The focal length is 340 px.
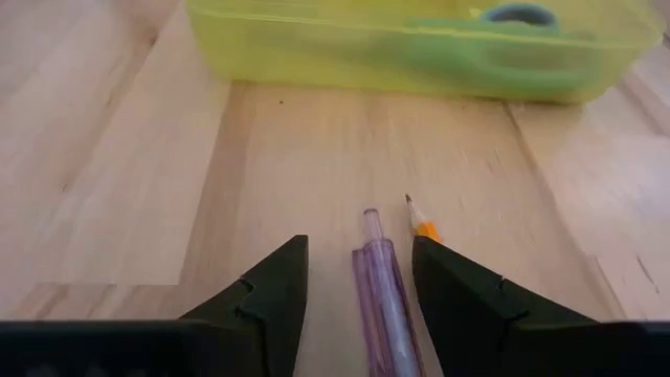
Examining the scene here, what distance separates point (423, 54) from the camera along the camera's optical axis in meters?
0.147

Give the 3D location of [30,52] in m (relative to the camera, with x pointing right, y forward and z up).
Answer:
(-0.149, 0.167, 0.069)

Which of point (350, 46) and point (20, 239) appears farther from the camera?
point (350, 46)

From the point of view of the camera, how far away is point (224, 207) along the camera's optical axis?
4.79 inches

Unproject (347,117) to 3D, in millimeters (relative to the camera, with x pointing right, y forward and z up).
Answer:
(7, 155, 34)

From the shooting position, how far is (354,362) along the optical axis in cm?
9.4

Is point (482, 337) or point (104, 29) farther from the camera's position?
point (104, 29)

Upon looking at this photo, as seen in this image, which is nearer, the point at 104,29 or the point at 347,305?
the point at 347,305

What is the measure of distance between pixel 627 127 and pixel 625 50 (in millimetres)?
43

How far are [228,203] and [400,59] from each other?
9.6 cm

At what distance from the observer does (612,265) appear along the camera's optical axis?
12.0 cm

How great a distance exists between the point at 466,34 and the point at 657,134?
11.6cm

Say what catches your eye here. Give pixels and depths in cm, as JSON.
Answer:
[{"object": "purple pen", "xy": [386, 293], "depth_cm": 10.6}, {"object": "orange pencil", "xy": [421, 222], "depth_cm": 12.2}]

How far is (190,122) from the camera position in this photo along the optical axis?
5.75 inches

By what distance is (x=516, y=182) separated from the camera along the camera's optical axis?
140 millimetres

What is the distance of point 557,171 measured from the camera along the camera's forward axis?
0.479 feet

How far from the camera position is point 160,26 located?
190 mm

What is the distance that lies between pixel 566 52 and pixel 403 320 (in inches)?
5.34
